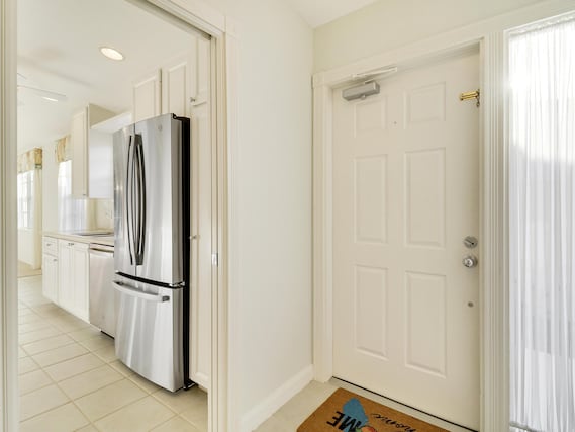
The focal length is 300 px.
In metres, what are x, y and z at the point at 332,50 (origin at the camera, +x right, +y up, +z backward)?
(0.33, 1.18, -2.09)

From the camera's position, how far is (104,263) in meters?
2.73

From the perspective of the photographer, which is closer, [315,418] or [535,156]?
[535,156]

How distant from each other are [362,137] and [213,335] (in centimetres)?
153

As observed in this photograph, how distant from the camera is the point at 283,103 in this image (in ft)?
6.34

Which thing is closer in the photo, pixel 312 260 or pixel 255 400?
pixel 255 400

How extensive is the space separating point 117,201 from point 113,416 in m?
1.48

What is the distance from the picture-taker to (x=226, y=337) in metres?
1.56

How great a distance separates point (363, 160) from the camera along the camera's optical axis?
2004 millimetres

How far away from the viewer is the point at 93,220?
4538 millimetres

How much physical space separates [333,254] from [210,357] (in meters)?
1.05

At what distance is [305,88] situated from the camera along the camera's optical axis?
2.12m

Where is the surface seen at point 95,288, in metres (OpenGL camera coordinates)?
(-1.79, -0.68, -2.85)

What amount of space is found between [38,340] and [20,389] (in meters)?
0.94

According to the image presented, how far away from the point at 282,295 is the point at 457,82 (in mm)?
1648

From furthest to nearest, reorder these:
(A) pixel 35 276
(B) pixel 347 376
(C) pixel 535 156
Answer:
(A) pixel 35 276
(B) pixel 347 376
(C) pixel 535 156

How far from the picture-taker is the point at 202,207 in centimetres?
198

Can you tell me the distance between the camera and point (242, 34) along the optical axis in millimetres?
1642

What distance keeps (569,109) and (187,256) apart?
7.43 feet

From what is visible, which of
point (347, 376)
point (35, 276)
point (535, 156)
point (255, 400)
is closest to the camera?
point (535, 156)

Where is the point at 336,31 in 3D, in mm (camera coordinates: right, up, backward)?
(345, 1296, -2075)

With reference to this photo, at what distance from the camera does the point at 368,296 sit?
2.00m
